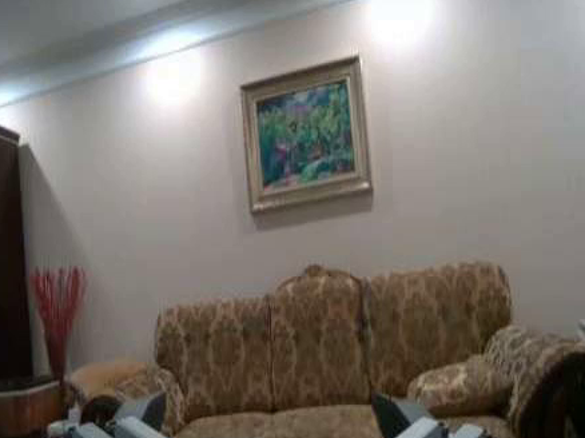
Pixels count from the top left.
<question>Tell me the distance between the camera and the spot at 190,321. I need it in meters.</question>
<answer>Approx. 2.62 m.</answer>
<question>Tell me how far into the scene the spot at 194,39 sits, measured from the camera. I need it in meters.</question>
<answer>Approx. 3.10 m.</answer>
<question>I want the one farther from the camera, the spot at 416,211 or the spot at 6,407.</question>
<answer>The spot at 416,211.</answer>
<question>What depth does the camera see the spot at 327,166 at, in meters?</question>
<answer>Approx. 2.89 m.</answer>
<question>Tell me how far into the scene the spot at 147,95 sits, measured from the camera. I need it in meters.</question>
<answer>Approx. 3.12 m.</answer>
